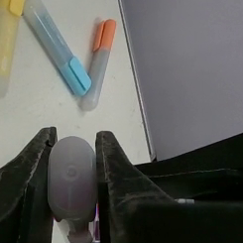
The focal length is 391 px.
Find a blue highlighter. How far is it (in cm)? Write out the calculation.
Pixel: (55, 44)
Edge pixels: (27, 0), (85, 92)
Size in pixels = sqrt((85 - 27)**2 + (92 - 0)**2) = 109 px
Actual size ~ 11.6 cm
Distance = focal length * actual size / size in pixels = 391 * 11.6 / 109 = 41.6 cm
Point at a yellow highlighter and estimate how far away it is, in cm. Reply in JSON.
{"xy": [2, 32], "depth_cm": 33.3}
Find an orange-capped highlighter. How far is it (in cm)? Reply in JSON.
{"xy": [98, 63], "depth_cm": 45.1}
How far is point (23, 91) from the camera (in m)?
0.366
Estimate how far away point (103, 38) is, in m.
0.465
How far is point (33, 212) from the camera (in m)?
0.085
